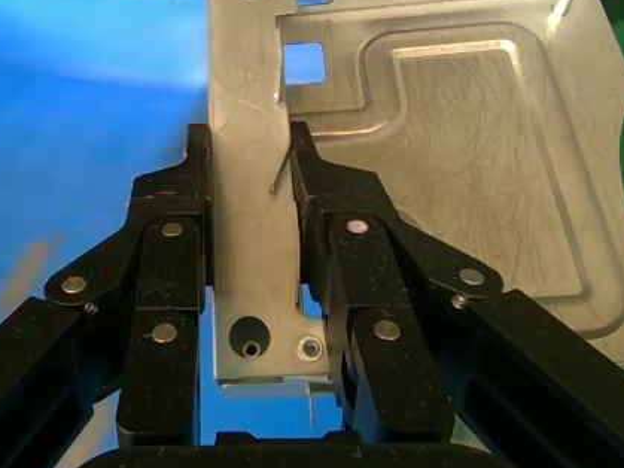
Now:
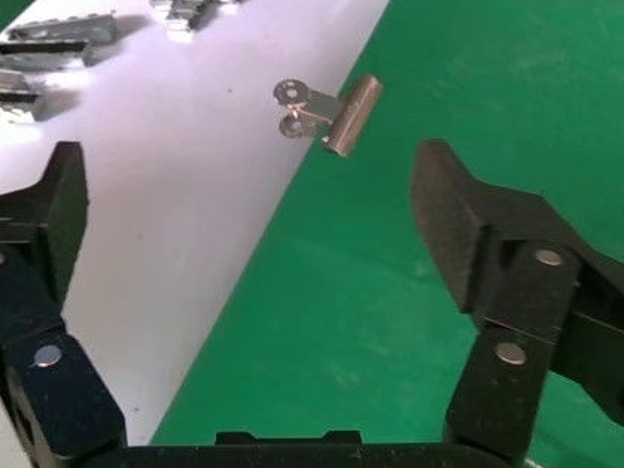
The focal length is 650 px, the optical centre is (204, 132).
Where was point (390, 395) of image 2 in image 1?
out of view
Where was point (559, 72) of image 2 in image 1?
out of view
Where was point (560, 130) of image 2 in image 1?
out of view
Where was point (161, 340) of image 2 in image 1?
out of view
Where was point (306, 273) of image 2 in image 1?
out of view
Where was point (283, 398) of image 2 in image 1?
out of view
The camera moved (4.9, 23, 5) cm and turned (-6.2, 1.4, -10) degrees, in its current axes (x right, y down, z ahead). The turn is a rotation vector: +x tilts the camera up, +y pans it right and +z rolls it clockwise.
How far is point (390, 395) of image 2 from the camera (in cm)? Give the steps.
In image 1: out of view, so can't triangulate
Depth by eye ≈ 29.5 cm
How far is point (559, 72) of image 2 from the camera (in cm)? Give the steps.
In image 1: out of view, so can't triangulate
Depth by eye ≈ 42.3 cm
